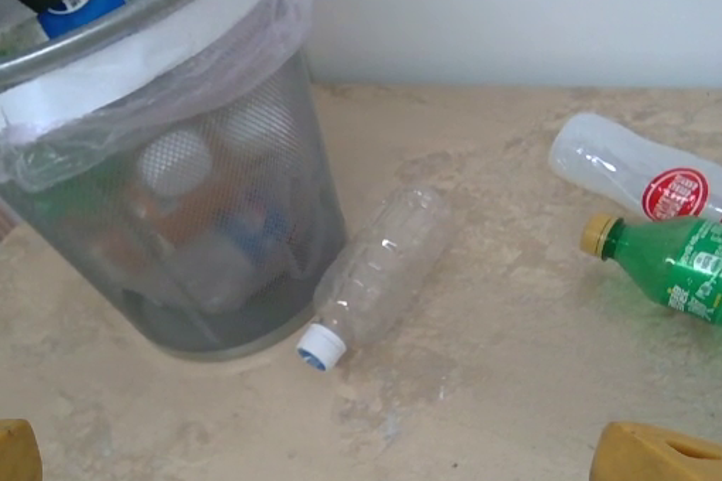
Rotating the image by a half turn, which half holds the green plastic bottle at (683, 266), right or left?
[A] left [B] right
A
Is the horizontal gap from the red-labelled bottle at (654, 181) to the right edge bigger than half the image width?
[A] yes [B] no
B
